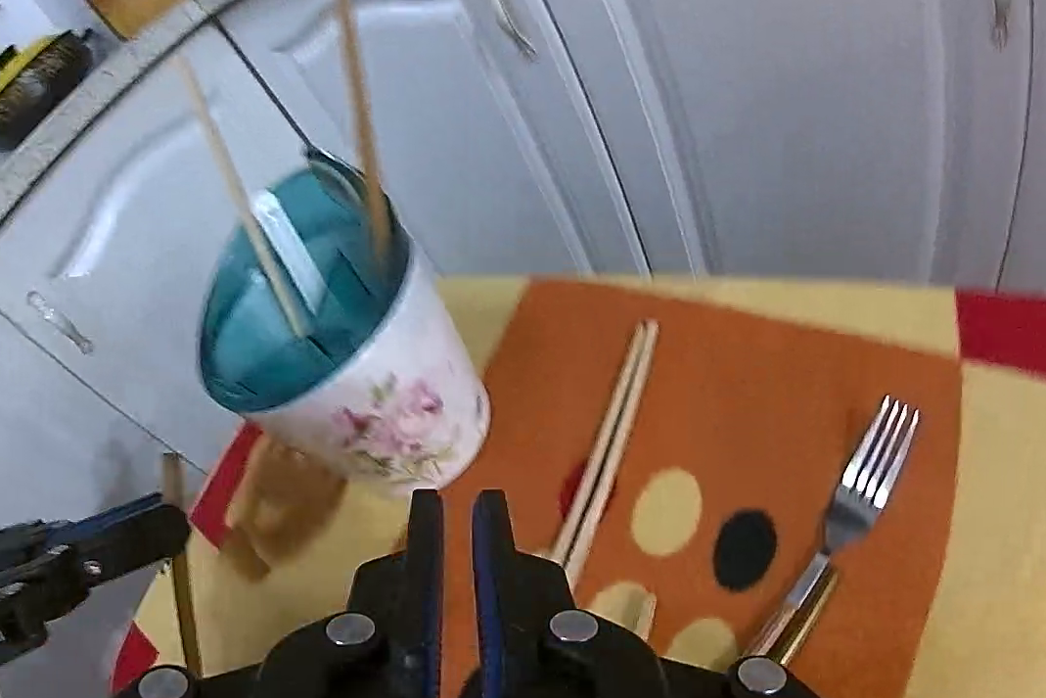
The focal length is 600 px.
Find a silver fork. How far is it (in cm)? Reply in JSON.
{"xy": [875, 467], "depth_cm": 20.7}
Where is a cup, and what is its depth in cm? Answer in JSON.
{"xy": [380, 393], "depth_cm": 25.3}
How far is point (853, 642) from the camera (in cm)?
17.5
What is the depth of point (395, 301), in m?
0.243
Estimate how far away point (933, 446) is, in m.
0.199
